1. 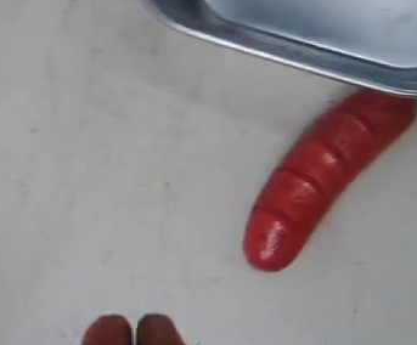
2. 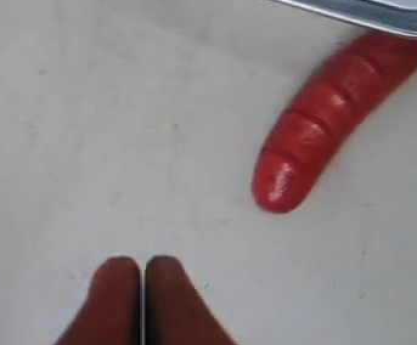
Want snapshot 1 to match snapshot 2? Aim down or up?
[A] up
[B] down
[B]
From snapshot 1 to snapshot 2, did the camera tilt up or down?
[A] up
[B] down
[B]
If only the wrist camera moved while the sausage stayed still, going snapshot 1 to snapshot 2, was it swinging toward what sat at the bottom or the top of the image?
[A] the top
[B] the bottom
[B]
